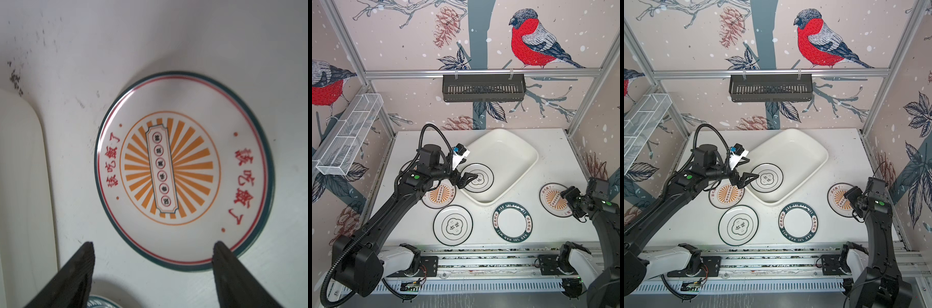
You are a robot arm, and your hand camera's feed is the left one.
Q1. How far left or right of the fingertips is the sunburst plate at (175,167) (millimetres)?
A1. Close to 24 millimetres to the right.

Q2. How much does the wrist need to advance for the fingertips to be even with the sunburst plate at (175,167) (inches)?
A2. The sunburst plate at (175,167): 3.5 inches.

